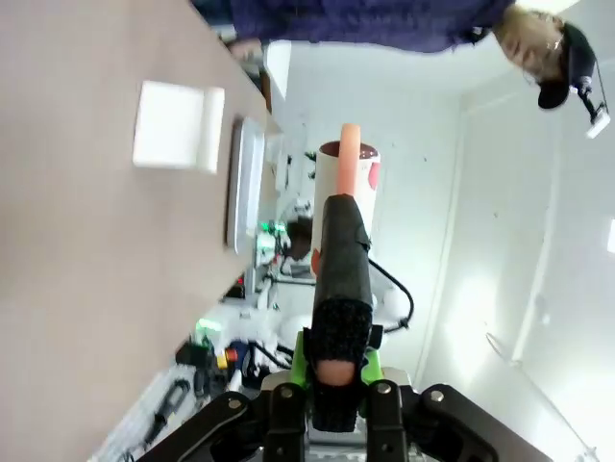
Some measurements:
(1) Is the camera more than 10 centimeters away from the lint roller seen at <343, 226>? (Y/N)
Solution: Y
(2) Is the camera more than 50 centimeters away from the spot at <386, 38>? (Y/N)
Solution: Y
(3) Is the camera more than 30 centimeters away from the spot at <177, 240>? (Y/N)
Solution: Y
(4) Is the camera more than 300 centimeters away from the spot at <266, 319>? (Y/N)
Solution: N
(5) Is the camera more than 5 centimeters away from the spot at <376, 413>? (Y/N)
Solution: Y
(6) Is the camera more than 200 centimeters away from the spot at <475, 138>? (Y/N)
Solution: Y
